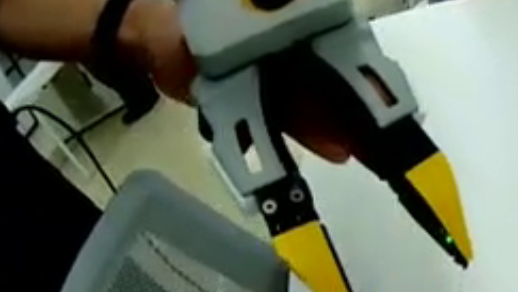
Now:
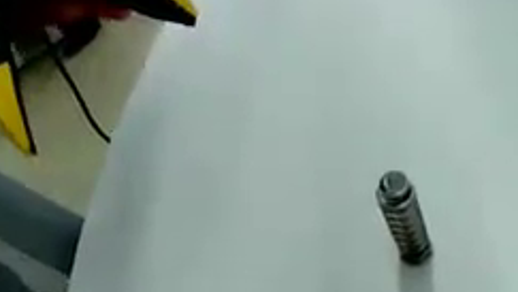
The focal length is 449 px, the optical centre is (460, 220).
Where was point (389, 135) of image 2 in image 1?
out of view
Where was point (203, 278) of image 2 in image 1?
[435, 288]
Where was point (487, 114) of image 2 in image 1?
out of view
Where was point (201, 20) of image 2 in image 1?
hidden
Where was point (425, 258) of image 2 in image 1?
out of view
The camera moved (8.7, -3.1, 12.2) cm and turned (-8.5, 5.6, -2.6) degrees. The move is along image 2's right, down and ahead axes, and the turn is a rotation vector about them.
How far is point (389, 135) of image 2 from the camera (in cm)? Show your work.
Same point in image 1: out of view, so can't triangulate
Depth by eye ≈ 25.8 cm
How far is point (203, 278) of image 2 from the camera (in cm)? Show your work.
Same point in image 1: (435, 288)
Lens distortion: too large to triangulate
Depth by eye ≈ 21.6 cm
